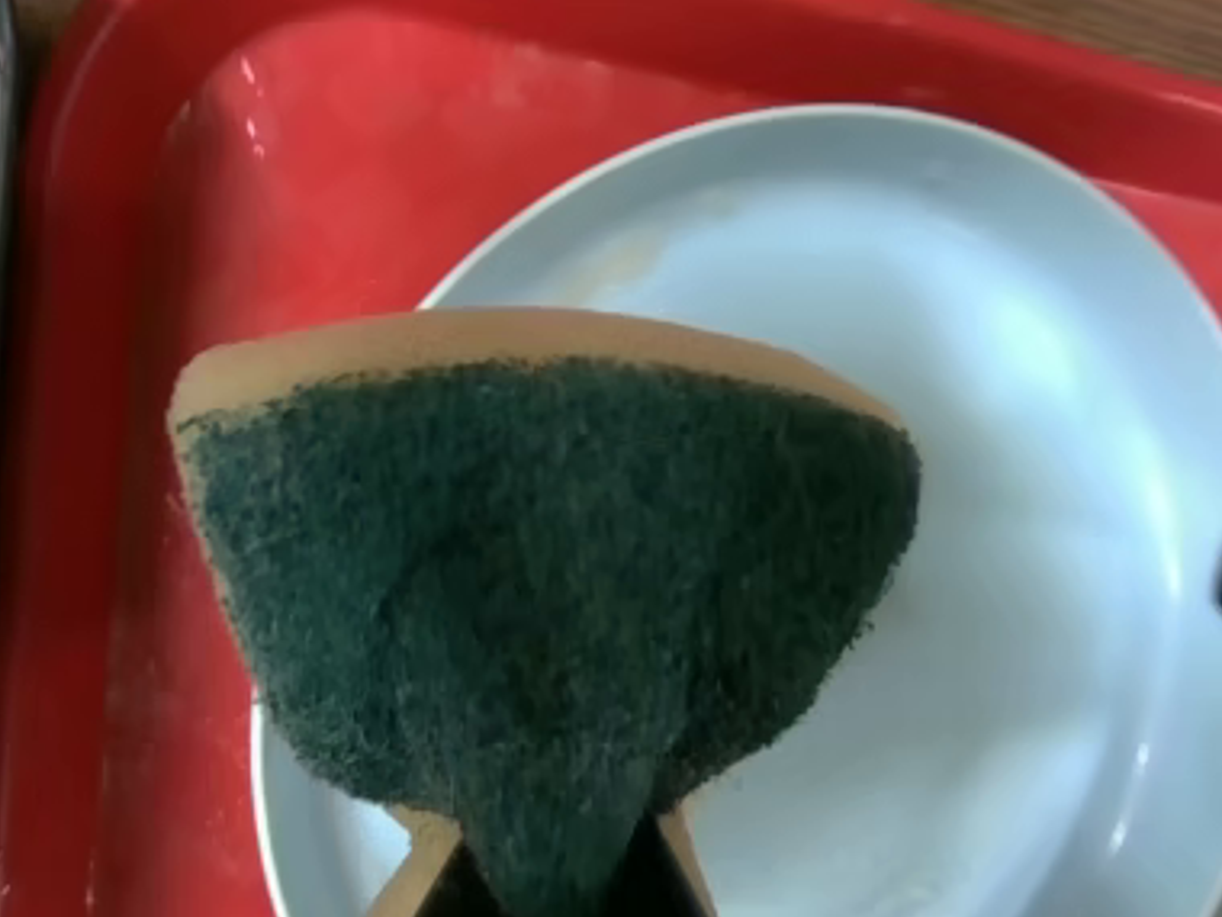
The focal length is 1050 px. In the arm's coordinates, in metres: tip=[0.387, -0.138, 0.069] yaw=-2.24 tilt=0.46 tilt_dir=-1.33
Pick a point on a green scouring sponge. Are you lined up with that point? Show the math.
Green scouring sponge: at (554, 513)
Where the gripper would land: (421, 664)
Gap right in the image ≈ -0.006 m (measured parallel to the ground, though from here the point appears right of the landing spot)
Gap up in the image ≈ 0.035 m
Image right, in the arm's axes = (cos(yaw), sin(yaw)) = (cos(-2.24), sin(-2.24)) = (-0.620, -0.784)
Image up, in the arm's axes = (-sin(yaw), cos(yaw)) = (0.784, -0.620)
Move = gap right · image right + gap up · image up = -0.006 · (-0.620, -0.784) + 0.035 · (0.784, -0.620) = (0.031, -0.017) m
New position = tip + move = (0.387, -0.138) + (0.031, -0.017) = (0.418, -0.155) m
Distance to move = √(0.031² + (-0.017)²) = 0.035 m
Lined up (within 0.02 m)? 0.035 ≥ 0.02, so no
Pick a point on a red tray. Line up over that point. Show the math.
Red tray: at (332, 82)
Where the gripper would land: (421, 664)
Gap right in the image ≈ -0.013 m
Gap up in the image ≈ 0.089 m
Image right, in the arm's axes = (cos(yaw), sin(yaw)) = (cos(-2.24), sin(-2.24)) = (-0.620, -0.784)
Image up, in the arm's axes = (-sin(yaw), cos(yaw)) = (0.784, -0.620)
Move = gap right · image right + gap up · image up = -0.013 · (-0.620, -0.784) + 0.089 · (0.784, -0.620) = (0.078, -0.045) m
New position = tip + move = (0.387, -0.138) + (0.078, -0.045) = (0.465, -0.183) m
Distance to move = √(0.078² + (-0.045)²) = 0.090 m
Lined up already (within 0.02 m)? 0.090 ≥ 0.02, so no
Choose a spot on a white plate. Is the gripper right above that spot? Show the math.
White plate: at (975, 838)
Where the gripper would land: (421, 664)
Gap right in the image ≈ 0.110 m
Gap up in the image ≈ -0.043 m
Image right, in the arm's axes = (cos(yaw), sin(yaw)) = (cos(-2.24), sin(-2.24)) = (-0.620, -0.784)
Image up, in the arm's axes = (-sin(yaw), cos(yaw)) = (0.784, -0.620)
Move = gap right · image right + gap up · image up = 0.110 · (-0.620, -0.784) + (-0.043) · (0.784, -0.620) = (-0.102, -0.060) m
New position = tip + move = (0.387, -0.138) + (-0.102, -0.060) = (0.285, -0.198) m
Distance to move = √((-0.102)² + (-0.060)²) = 0.118 m
Lined up (within 0.02 m)? 0.118 ≥ 0.02, so no
